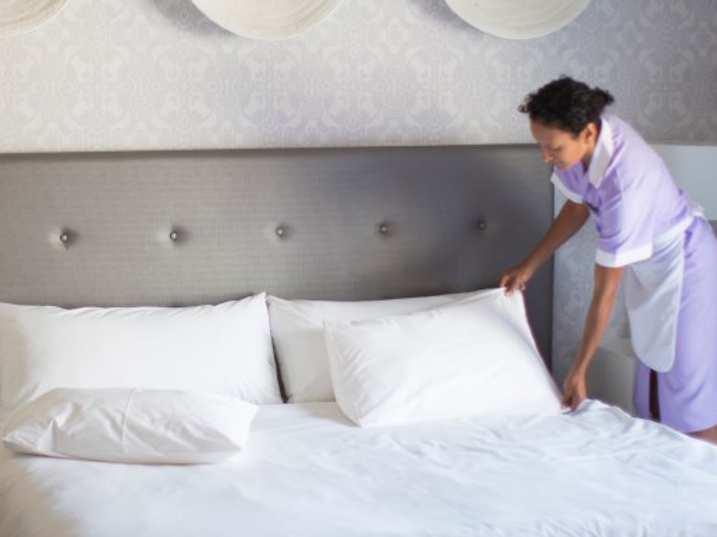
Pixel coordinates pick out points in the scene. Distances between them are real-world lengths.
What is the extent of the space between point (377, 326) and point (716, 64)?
1562 mm

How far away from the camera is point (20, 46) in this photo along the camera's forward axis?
3.81 meters

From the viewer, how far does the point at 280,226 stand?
4.03 meters

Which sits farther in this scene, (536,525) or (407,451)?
(407,451)

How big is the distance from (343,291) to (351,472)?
1096 millimetres

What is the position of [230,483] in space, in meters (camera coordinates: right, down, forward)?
(-0.28, 0.47, 2.96)

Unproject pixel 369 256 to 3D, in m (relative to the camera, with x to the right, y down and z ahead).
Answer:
(0.03, -0.04, 4.12)

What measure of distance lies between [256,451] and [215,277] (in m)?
0.87

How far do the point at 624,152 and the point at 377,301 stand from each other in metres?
0.89

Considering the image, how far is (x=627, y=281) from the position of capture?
156 inches

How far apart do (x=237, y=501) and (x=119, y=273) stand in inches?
49.5

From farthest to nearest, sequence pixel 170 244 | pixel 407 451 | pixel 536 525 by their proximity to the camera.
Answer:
1. pixel 170 244
2. pixel 407 451
3. pixel 536 525

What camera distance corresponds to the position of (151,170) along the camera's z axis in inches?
153

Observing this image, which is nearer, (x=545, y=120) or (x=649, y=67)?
(x=545, y=120)

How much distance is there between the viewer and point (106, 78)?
3.89 metres

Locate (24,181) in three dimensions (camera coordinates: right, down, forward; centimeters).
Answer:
(-95, -25, 378)

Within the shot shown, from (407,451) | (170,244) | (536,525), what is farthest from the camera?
(170,244)

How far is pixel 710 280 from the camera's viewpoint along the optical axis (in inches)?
155

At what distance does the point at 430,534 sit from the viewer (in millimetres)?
2669

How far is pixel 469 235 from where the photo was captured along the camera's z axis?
4.21 metres

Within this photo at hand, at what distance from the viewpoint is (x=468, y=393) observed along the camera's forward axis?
12.1 ft

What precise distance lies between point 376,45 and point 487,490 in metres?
1.67
